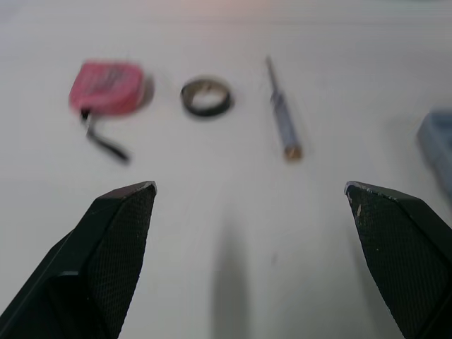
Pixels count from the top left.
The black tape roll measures 4 centimetres across.
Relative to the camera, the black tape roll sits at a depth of 25 centimetres.
